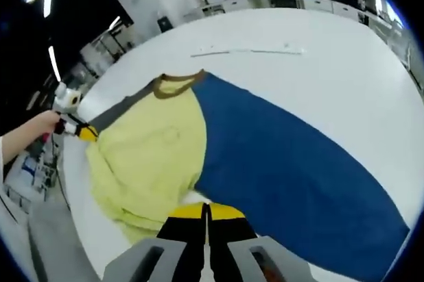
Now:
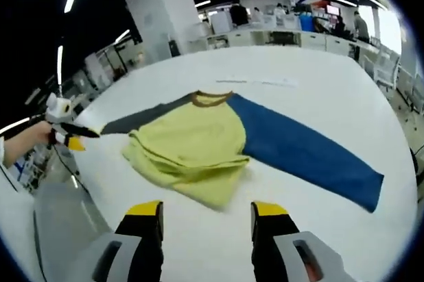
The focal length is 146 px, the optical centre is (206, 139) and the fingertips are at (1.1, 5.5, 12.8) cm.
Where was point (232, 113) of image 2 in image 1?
[196, 106]
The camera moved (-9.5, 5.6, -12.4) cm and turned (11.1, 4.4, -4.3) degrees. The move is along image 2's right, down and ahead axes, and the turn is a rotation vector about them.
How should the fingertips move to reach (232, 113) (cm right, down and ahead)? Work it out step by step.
Match in image 1: (196, 106)
Lens distortion: small
Corrected for the turn = (196, 106) rotated by (-11.1, -4.4, 4.3) degrees = (186, 134)
Disparity in x = 186 - 232 = -46 px
Pixels from centre = 186 - 206 = -20 px
Depth = (focal length · move right - pixels from centre · move ahead) / disparity = (146 · (-9.5) - (-20) · (-12.4)) / (-46) = (-1387 - 248) / (-46) = -1635 / (-46) = 35.5 cm
Right of the camera ≈ 6.6 cm
Down from the camera ≈ -6.6 cm
Offset = (right, down, depth) - fingertips = (6.6, -6.6, 35.5) - (1.1, 5.5, 12.8) = (5.5, -12.1, 22.7) cm
If I closed now, would that point be between the fingertips? no
